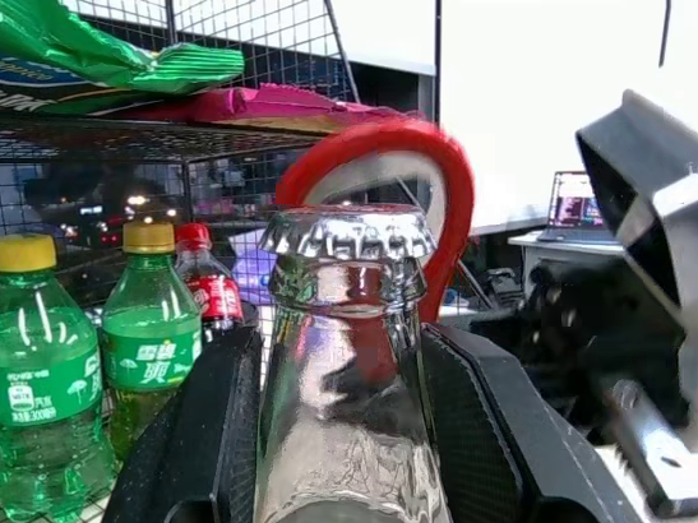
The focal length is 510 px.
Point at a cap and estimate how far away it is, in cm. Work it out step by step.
Position in the image: (17, 251)
Edge pixels: (23, 234), (23, 272)
Span in the image = 272 - 234 = 38 px
Actual span ≈ 2.0 cm
Distance = focal length × actual span / span in the image = 510 × 2.0 / 38 = 26.8 cm
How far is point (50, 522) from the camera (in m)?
0.290
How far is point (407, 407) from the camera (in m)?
0.089
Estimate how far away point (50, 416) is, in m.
0.265
